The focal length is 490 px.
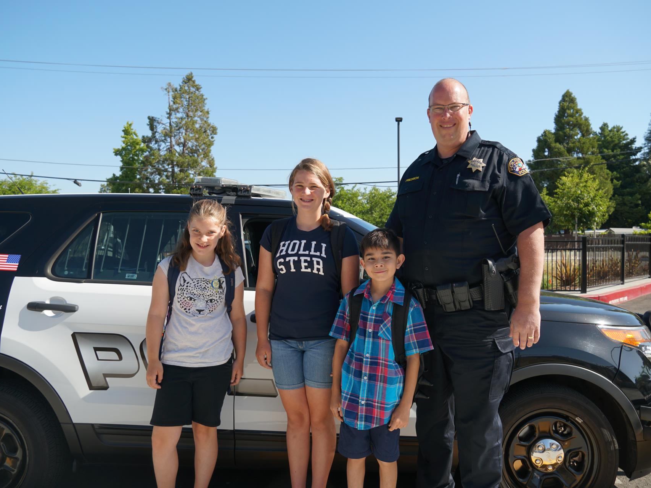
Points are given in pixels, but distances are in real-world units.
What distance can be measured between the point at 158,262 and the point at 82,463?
130cm

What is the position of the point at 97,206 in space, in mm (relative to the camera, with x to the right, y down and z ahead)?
(-1411, -235, 3081)

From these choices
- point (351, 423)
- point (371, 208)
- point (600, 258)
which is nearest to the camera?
point (351, 423)

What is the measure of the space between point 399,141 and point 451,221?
27182 millimetres

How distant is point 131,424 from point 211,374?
628 millimetres

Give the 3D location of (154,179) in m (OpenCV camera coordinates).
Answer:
(-12.57, -4.73, 36.51)

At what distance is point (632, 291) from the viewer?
11895 millimetres

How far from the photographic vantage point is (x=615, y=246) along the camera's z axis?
12.7 metres

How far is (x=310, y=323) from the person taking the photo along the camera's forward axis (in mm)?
2507

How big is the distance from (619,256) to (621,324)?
12040 mm

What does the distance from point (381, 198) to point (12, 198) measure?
98.3 ft

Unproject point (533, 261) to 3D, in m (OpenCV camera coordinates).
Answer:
(0.97, 0.08, 2.29)

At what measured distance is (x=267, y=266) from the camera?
261 centimetres

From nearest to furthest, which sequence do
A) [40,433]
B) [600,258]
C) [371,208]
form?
[40,433], [600,258], [371,208]

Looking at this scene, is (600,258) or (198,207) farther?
(600,258)

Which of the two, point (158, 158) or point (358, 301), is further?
point (158, 158)

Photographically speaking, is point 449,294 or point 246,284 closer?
point 449,294

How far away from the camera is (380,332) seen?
7.87 feet

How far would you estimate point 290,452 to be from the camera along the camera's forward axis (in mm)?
2642

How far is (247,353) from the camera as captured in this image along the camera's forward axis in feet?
9.19

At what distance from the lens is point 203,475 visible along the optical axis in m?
2.69

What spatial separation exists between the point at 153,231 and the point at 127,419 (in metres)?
1.10

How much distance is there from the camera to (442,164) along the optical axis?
8.57 ft
